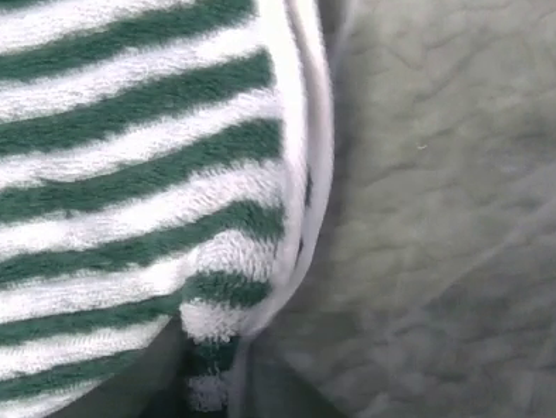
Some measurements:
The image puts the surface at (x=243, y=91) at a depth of 0.135 m.
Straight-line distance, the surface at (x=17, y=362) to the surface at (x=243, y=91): 0.092 m.
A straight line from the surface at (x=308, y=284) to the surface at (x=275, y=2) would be 0.071 m long.
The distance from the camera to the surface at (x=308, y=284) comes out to 0.148 m.
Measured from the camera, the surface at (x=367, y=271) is 0.147 m away.
